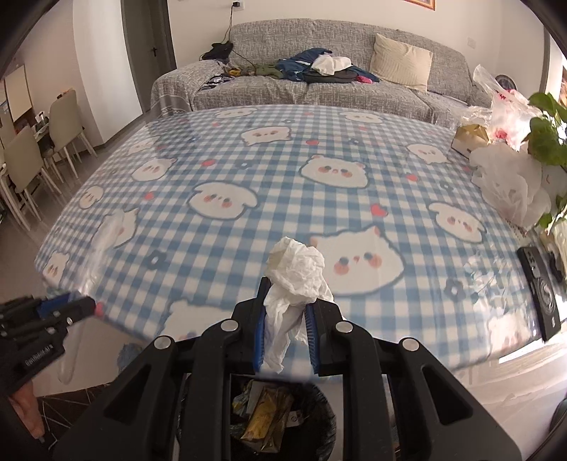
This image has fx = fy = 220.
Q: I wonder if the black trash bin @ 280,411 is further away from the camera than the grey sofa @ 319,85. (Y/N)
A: N
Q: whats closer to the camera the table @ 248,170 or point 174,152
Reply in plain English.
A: Looking at the table @ 248,170 and point 174,152, what sits nearer the lens is the table @ 248,170.
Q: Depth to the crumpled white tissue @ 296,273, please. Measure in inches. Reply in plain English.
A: The distance from the camera to the crumpled white tissue @ 296,273 is 3.6 inches.
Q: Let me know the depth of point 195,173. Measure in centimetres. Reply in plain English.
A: Seen from the camera, point 195,173 lies at a depth of 33.0 centimetres.
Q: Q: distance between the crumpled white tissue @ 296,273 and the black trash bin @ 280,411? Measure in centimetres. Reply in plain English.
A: The crumpled white tissue @ 296,273 and the black trash bin @ 280,411 sit about 46.5 centimetres from each other.
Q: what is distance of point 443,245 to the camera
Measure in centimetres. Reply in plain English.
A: Point 443,245 appears at a camera distance of 22.1 centimetres.
